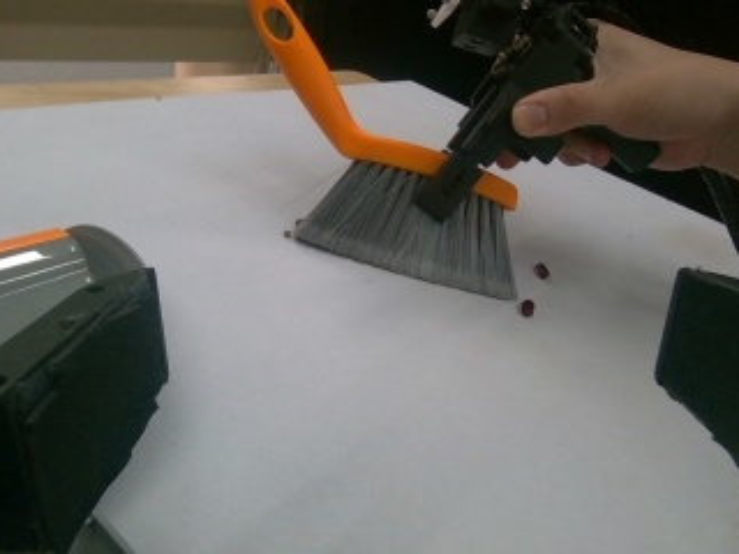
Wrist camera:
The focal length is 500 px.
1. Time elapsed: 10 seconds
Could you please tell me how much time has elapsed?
The time elapsed is 10 seconds.
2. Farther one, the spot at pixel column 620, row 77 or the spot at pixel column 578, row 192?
spot at pixel column 578, row 192
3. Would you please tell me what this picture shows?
It shows a hand-held black gripper holding an orange and grey brush on a white surface with a few small dark red bits nearby.
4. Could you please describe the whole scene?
A hand holds a black gripper device that is grasping an orange brush with grey bristles over a white surface. A few small dark red pieces lie near the bristles, and a grey and orange object is partly visible at the left. Dark jaws show at the left and right edges of the view.
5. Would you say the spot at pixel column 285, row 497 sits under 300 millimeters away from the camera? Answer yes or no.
yes
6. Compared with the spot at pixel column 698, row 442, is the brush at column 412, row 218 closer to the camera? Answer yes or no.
no
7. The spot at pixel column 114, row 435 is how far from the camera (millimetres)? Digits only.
74
